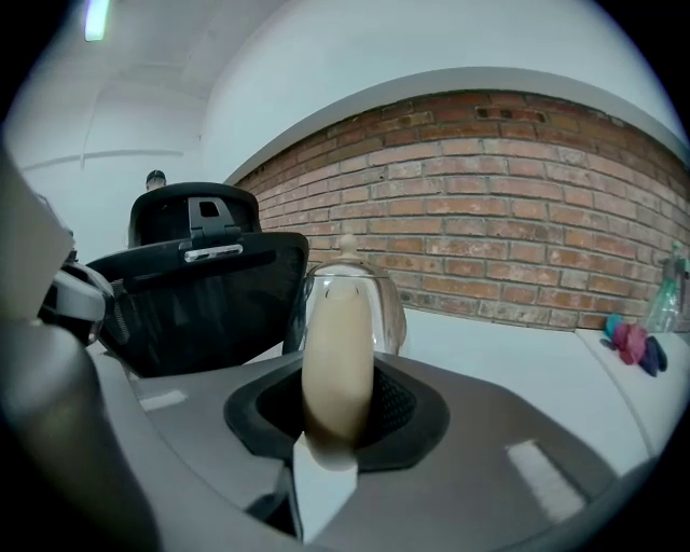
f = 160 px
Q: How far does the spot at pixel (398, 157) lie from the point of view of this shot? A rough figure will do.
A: 45 cm
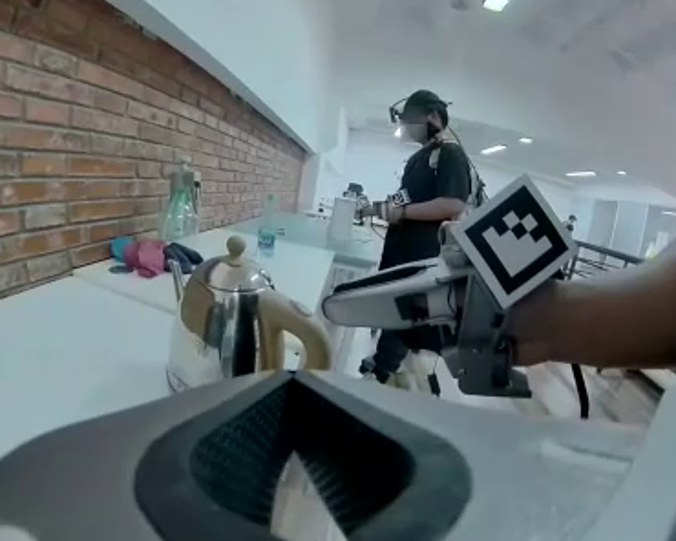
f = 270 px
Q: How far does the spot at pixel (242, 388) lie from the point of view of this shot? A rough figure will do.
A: 10 cm
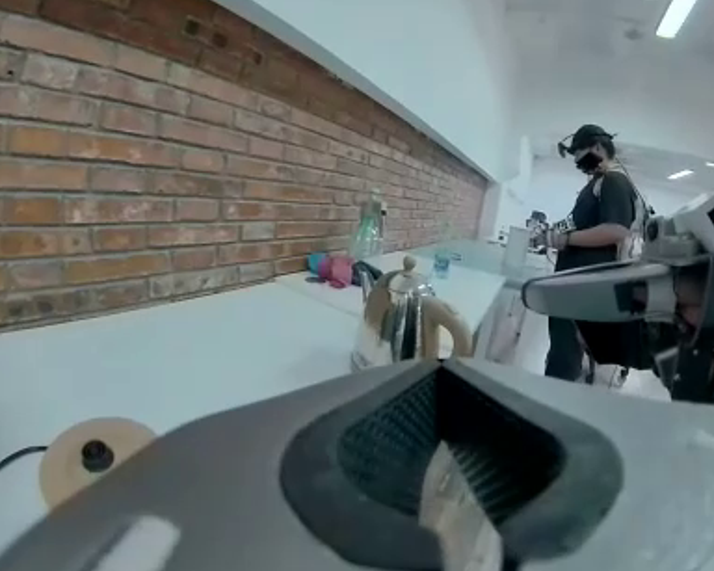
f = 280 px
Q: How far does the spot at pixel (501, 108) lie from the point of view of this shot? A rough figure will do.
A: 221 cm
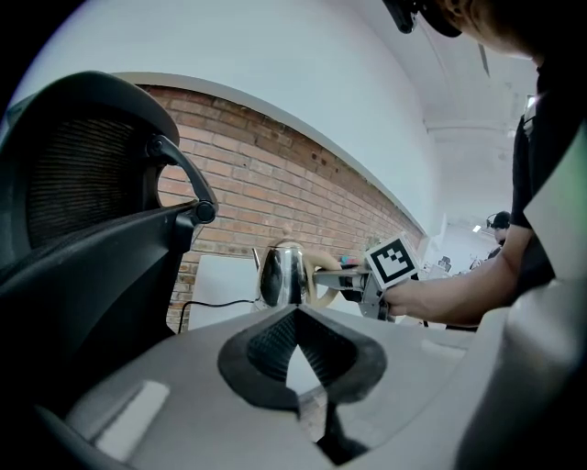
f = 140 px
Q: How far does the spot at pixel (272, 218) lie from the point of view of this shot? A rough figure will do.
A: 71 cm
